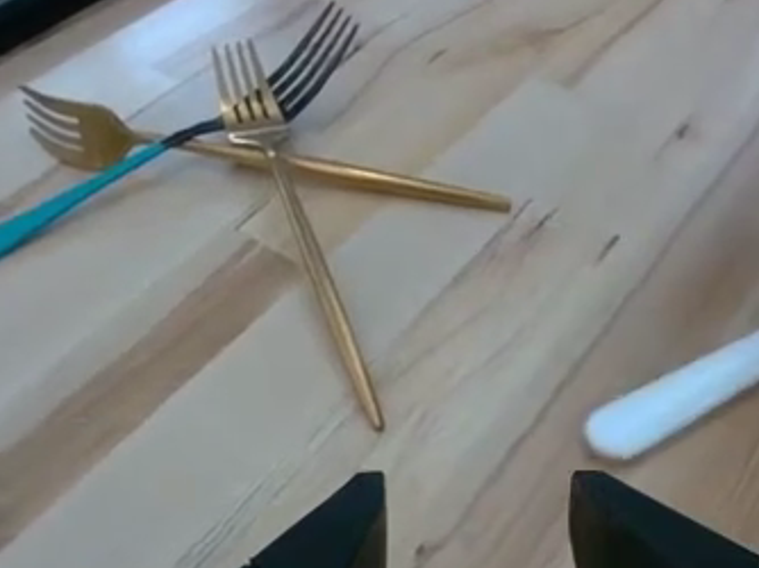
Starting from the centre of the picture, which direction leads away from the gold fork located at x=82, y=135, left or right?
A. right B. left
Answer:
A
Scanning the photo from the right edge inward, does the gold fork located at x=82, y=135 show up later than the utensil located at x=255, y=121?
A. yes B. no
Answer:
A
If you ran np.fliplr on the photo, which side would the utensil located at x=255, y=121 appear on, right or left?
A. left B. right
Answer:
B
